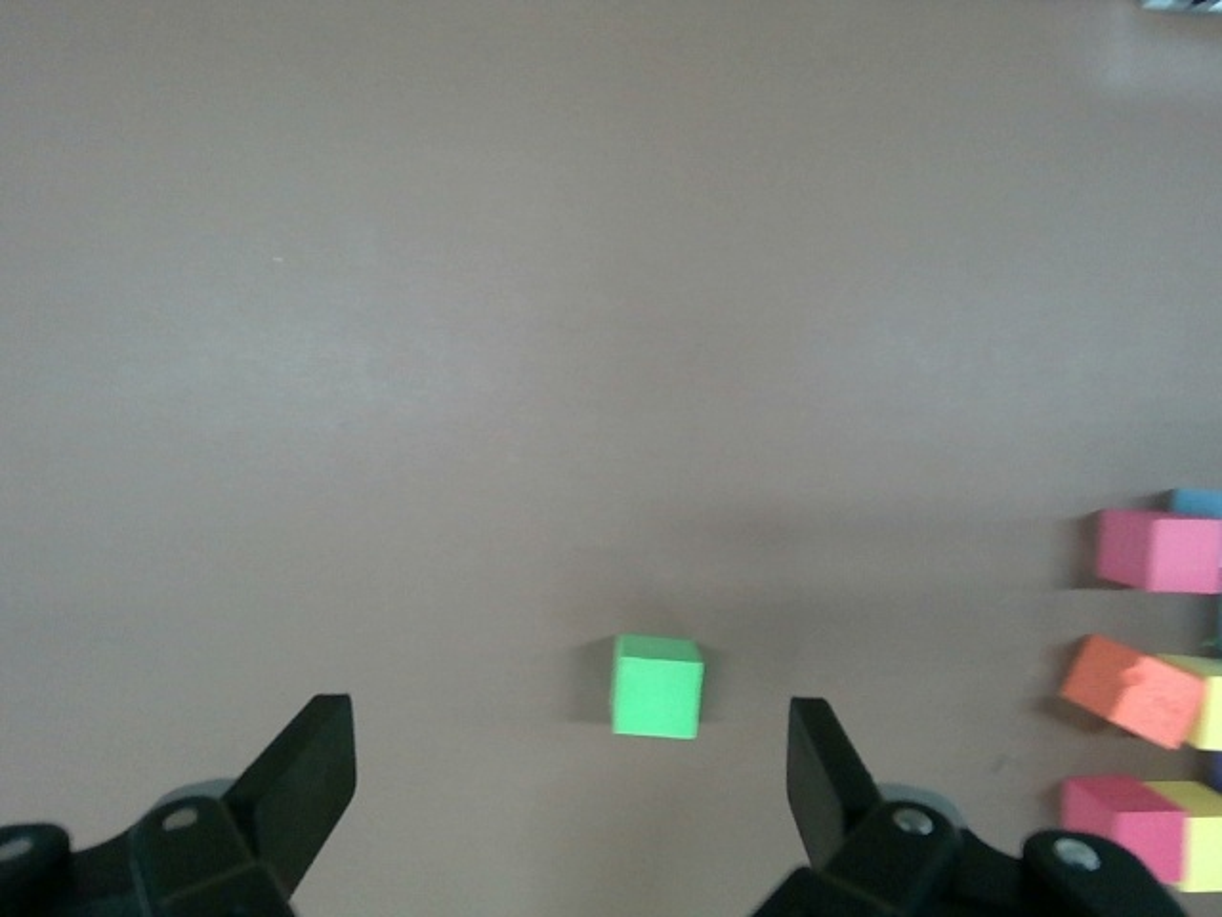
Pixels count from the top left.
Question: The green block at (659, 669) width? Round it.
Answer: It measures about 7cm.

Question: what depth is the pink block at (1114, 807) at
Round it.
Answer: That's 60cm.

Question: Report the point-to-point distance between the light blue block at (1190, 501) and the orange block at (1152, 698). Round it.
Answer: Straight line: 17cm.

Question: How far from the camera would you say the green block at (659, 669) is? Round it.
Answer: Roughly 56cm from the viewpoint.

